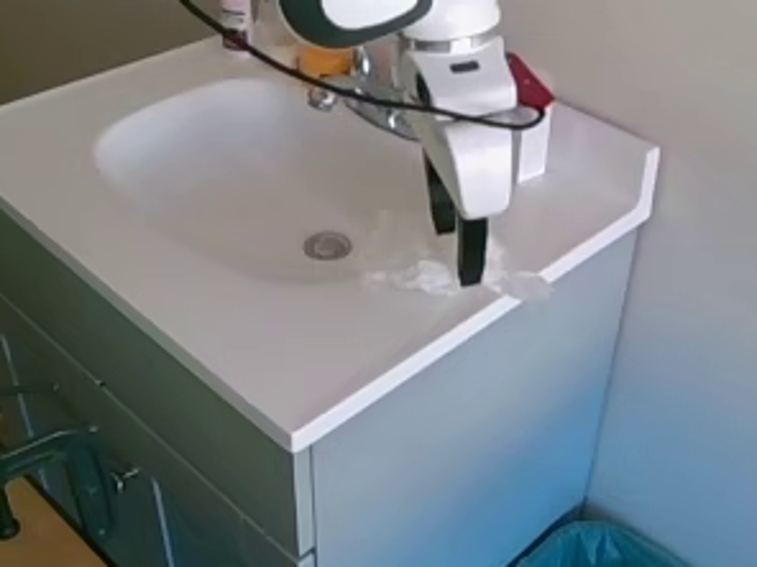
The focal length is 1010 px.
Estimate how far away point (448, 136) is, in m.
0.730
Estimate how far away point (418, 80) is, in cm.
74.8
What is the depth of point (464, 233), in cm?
81.4
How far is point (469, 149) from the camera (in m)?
0.732
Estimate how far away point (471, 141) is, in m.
0.731
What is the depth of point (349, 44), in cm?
70.6
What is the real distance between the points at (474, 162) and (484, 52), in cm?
8.5
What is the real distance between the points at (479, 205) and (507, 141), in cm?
5.2
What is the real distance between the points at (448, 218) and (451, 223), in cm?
0.6
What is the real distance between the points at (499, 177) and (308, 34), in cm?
17.4
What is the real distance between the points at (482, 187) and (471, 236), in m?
0.080
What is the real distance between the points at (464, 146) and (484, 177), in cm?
2.9
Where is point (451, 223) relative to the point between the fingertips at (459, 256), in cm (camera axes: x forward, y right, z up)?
2.8, -0.6, 3.0
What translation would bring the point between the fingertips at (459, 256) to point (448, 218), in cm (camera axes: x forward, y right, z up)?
2.5, -0.9, 3.5
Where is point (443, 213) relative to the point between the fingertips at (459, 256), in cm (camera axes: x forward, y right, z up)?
2.1, -1.3, 3.9
